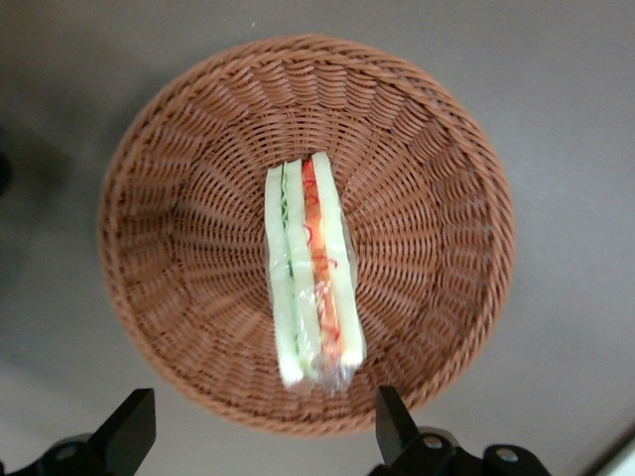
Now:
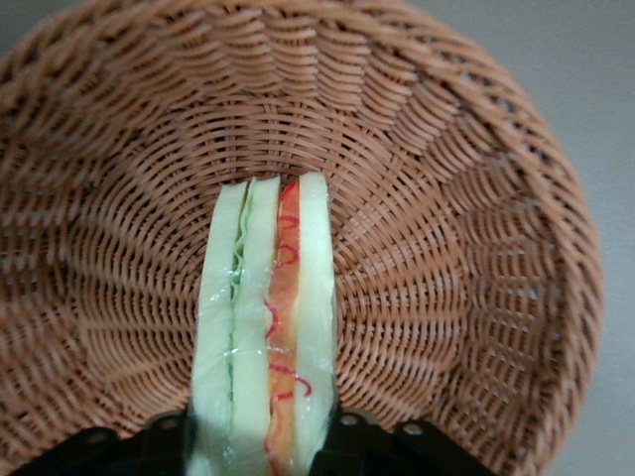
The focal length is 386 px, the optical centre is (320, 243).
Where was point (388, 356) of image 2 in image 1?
[391, 265]
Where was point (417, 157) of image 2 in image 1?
[388, 130]
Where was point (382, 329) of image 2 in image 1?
[383, 247]
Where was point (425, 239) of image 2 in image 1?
[402, 183]
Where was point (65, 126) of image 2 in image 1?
[170, 147]
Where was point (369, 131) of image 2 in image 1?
[355, 119]
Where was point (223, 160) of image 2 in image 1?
[266, 151]
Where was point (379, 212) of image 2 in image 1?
[369, 169]
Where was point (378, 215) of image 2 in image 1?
[369, 171]
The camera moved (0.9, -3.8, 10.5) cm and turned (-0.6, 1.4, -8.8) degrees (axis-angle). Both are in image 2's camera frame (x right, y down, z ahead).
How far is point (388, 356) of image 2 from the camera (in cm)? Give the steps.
Same point in image 1: (391, 265)
Lens distortion: small
Without the rotation = (391, 265) rotated by (0.6, -1.4, 8.8) degrees = (377, 271)
Parallax in y = 271 − 356 = -85 px
Pixels from centre = 271 − 243 = 28 px
Depth = (focal length × move down − pixels from centre × move ahead) / parallax = (386 × (-3.8) − 28 × 10.5) / (-85) = (-1466.8 − 294) / (-85) = -1760.8 / (-85) = 20.7 cm
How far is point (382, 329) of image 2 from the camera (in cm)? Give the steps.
Same point in image 1: (383, 247)
Lens distortion: small
Without the rotation = (383, 247) rotated by (0.6, -1.4, 8.8) degrees = (372, 252)
Parallax in y = 252 − 329 = -77 px
Pixels from centre = 252 − 243 = 9 px
Depth = (focal length × move down − pixels from centre × move ahead) / parallax = (386 × (-3.8) − 9 × 10.5) / (-77) = (-1466.8 − 94.5) / (-77) = -1561.3 / (-77) = 20.3 cm
